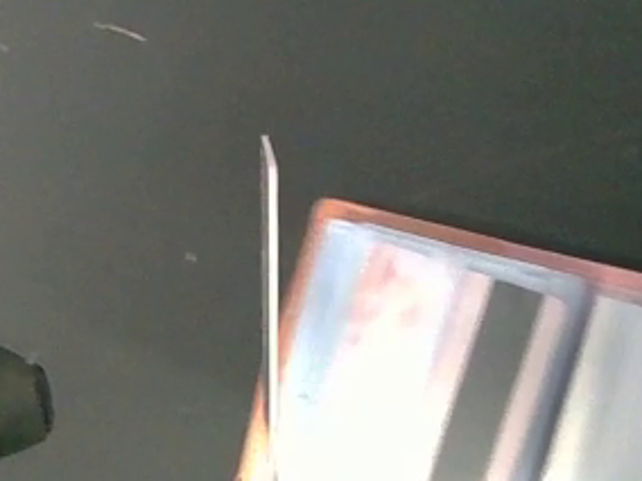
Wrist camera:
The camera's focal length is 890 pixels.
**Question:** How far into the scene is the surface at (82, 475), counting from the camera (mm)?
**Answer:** Approx. 309 mm

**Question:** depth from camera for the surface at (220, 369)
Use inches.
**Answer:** Approx. 10.6 in

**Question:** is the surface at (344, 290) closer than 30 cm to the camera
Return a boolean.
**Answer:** True

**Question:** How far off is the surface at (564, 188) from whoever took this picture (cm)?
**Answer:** Approx. 20.1 cm

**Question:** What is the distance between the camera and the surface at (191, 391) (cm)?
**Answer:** Approx. 27.7 cm

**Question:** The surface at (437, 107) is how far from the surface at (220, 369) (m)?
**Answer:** Approx. 0.103 m

